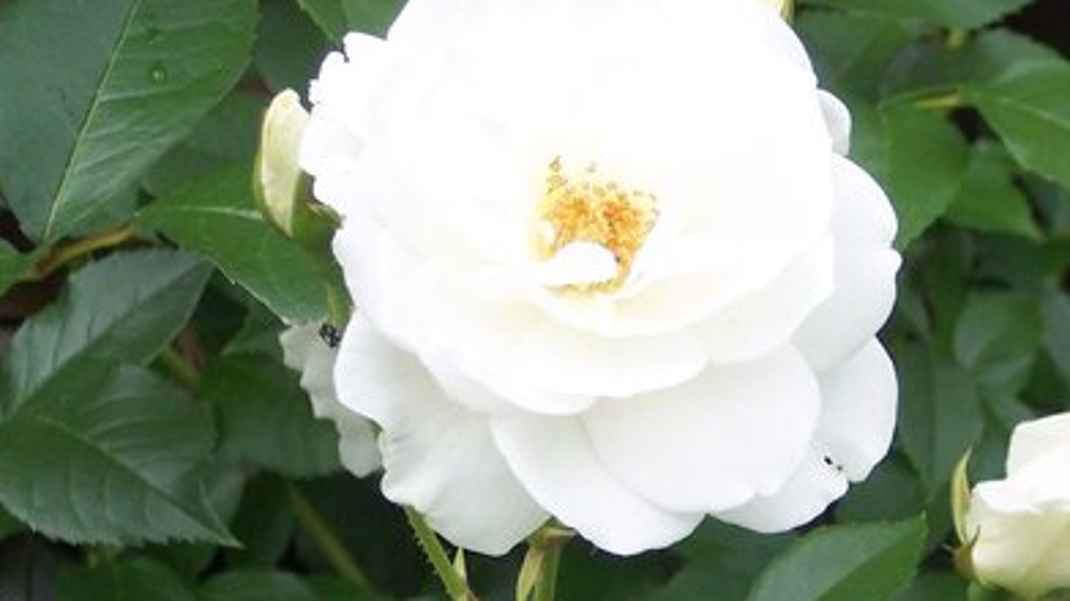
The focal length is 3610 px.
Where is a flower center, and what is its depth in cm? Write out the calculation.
Location: (596, 217)
Endpoints: (544, 187), (642, 244)
Apparent size = sqrt((642 - 544)^2 + (244 - 187)^2) = 113 px
Physical size: about 1.6 cm
Distance = focal length * physical size / apparent size = 3610 * 1.6 / 113 = 51.1 cm
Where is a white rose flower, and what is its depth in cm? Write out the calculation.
Location: (601, 258)
Endpoints: (405, 12), (809, 520)
Apparent size = sqrt((809 - 405)^2 + (520 - 12)^2) = 649 px
Physical size: about 8.9 cm
Distance = focal length * physical size / apparent size = 3610 * 8.9 / 649 = 49.5 cm
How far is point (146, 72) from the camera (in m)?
0.615
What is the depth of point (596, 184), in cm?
51.2
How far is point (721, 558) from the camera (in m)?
0.717
